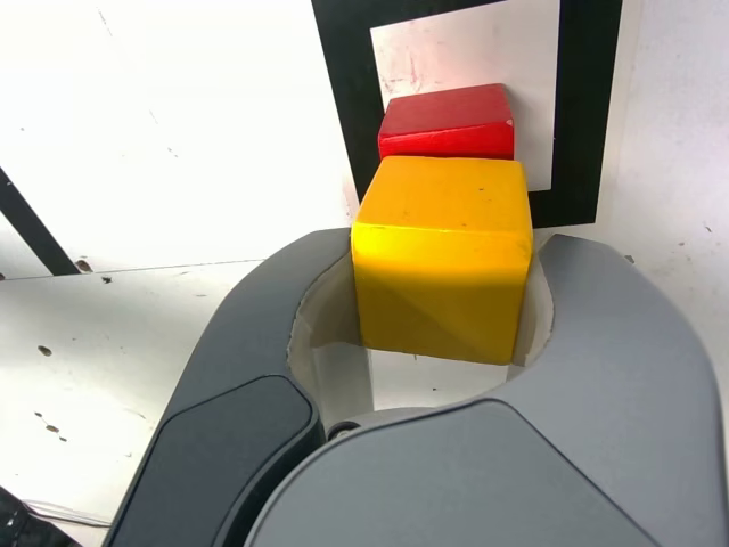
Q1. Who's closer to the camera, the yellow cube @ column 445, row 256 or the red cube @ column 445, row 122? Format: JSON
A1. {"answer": "yellow cube"}

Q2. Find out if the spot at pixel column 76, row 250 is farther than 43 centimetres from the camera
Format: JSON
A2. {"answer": false}

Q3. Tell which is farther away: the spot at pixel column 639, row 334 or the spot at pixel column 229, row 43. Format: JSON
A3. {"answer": "spot at pixel column 229, row 43"}

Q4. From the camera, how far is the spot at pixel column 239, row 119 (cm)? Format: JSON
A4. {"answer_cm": 17.9}

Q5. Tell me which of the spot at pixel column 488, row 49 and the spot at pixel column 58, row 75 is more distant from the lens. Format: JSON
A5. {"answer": "spot at pixel column 58, row 75"}

